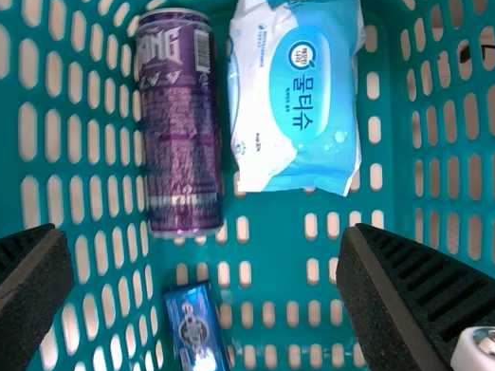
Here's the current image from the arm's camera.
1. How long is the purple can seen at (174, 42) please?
0.154 meters
